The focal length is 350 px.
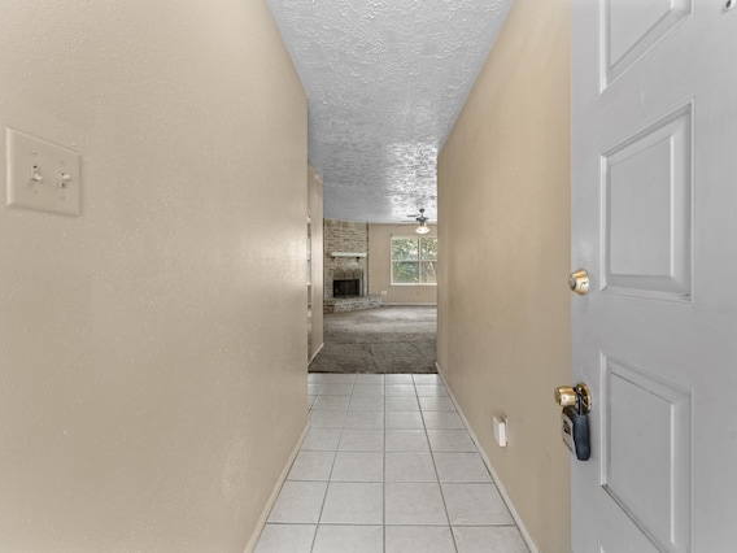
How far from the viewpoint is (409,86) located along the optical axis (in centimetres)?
232

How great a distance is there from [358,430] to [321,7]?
8.45 ft

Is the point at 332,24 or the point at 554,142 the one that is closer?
the point at 554,142

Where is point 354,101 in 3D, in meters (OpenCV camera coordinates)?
(-0.09, -1.28, 2.58)

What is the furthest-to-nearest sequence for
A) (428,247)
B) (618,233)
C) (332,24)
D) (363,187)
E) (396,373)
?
(428,247) → (363,187) → (396,373) → (332,24) → (618,233)

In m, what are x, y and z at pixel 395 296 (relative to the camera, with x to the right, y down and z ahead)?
(0.85, 0.62, 10.72)

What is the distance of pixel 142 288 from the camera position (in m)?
0.85

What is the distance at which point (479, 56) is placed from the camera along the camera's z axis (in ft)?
6.42

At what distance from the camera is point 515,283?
1577 millimetres

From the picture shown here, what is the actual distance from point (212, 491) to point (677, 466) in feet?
4.08

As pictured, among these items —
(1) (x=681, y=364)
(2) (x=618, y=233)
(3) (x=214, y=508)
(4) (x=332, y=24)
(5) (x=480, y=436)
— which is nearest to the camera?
(1) (x=681, y=364)

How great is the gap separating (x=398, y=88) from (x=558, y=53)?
4.46 ft

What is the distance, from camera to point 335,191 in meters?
5.71

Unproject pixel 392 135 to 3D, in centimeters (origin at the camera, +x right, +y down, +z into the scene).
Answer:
(23, -130, 321)

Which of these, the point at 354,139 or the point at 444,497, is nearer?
the point at 444,497

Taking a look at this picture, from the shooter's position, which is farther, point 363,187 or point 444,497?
point 363,187

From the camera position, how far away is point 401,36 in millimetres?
1810

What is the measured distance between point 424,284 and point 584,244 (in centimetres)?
1003

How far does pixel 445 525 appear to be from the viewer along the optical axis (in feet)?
5.36

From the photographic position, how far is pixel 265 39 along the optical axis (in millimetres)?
1623

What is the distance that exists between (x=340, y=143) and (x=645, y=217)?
10.6 feet

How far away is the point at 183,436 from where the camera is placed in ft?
3.30

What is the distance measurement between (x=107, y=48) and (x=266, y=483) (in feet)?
5.75
